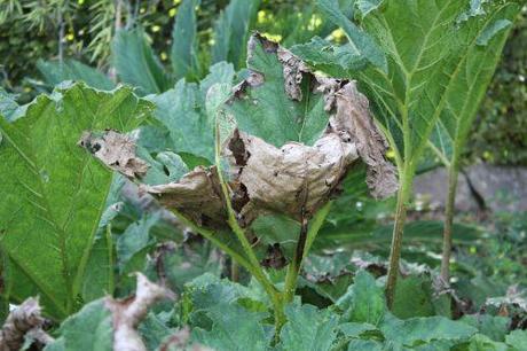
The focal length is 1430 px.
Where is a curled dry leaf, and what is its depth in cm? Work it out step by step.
Pixel: (269, 163)
Edges: (109, 165), (379, 133)
Size in pixels = sqrt((379 - 109)^2 + (165 - 133)^2) = 272 px
True size ≈ 49.9 cm
Depth = focal length * true size / size in pixels = 1430 * 49.9 / 272 = 262.3 cm
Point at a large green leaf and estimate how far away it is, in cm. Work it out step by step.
Pixel: (191, 112)
Edges: (179, 151), (212, 65)
Size in pixels = sqrt((212 - 179)^2 + (151 - 65)^2) = 92 px
True size ≈ 19.6 cm
Depth = focal length * true size / size in pixels = 1430 * 19.6 / 92 = 304.7 cm
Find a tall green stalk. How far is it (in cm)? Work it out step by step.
Pixel: (399, 231)
Edges: (388, 306), (407, 162)
Size in pixels = sqrt((407 - 388)^2 + (306 - 162)^2) = 145 px
True size ≈ 30.1 cm
Depth = focal length * true size / size in pixels = 1430 * 30.1 / 145 = 296.8 cm
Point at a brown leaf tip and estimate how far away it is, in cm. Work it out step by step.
Pixel: (115, 153)
Edges: (83, 133), (146, 171)
Size in pixels = sqrt((146 - 83)^2 + (171 - 133)^2) = 74 px
True size ≈ 13.6 cm
Depth = focal length * true size / size in pixels = 1430 * 13.6 / 74 = 262.8 cm
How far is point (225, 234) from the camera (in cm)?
276.0
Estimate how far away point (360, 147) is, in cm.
264.6
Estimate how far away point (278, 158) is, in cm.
256.3
